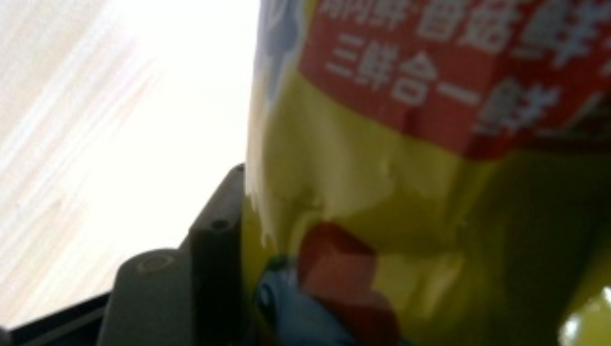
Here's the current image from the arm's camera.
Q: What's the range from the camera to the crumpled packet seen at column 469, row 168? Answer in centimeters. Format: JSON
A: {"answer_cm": 4.9}
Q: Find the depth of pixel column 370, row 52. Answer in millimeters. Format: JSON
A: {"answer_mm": 54}
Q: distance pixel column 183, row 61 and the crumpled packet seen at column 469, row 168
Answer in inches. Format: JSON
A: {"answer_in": 8.8}
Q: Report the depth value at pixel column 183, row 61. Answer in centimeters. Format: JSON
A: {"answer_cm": 24.4}
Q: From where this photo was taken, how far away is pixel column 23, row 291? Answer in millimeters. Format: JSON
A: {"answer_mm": 264}
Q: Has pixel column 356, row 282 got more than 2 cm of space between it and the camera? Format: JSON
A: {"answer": true}
